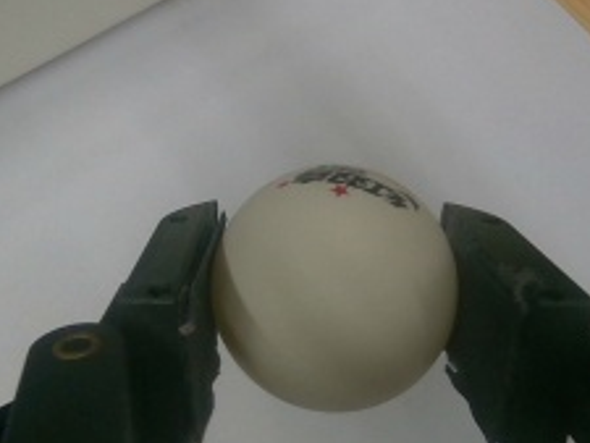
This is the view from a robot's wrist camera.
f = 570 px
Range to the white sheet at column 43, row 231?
roughly 25.0 cm
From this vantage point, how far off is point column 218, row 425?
roughly 23.3 cm
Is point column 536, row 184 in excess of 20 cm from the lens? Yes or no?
yes
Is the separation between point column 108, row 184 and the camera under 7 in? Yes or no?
no
